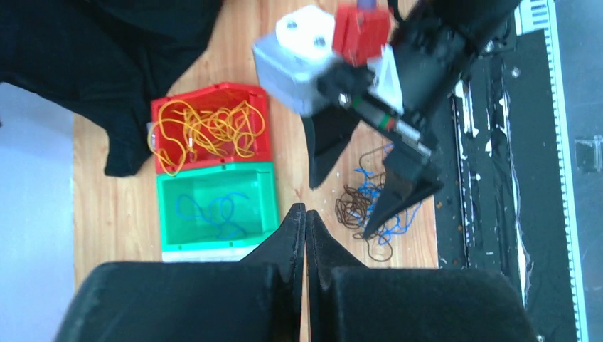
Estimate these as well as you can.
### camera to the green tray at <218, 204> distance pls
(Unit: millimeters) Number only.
537

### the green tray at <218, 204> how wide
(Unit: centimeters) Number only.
11.9

